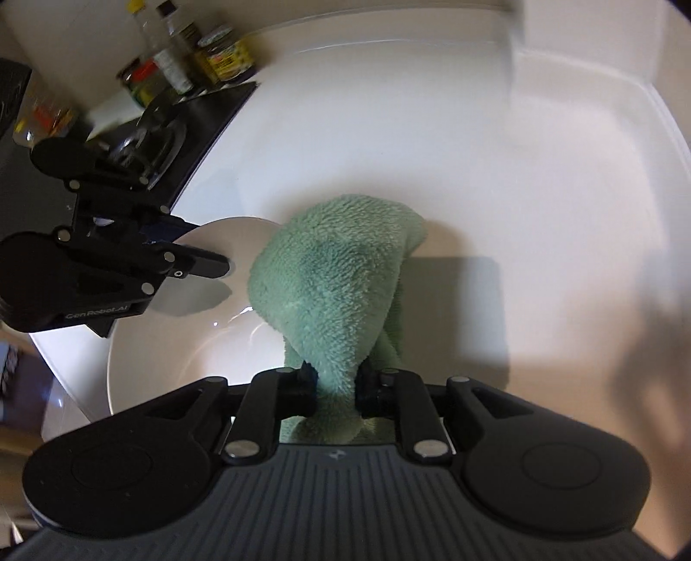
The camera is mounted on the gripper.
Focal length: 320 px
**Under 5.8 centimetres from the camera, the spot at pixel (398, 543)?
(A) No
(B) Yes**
(B)

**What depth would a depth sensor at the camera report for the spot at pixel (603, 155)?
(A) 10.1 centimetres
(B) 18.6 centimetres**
(B)

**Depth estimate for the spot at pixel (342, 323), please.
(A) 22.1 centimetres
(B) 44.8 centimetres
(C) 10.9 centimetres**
(C)

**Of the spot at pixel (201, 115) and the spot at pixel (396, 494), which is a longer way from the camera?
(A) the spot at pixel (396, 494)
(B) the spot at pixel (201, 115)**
(B)

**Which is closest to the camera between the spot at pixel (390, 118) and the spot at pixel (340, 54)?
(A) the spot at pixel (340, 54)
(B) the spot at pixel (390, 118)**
(B)

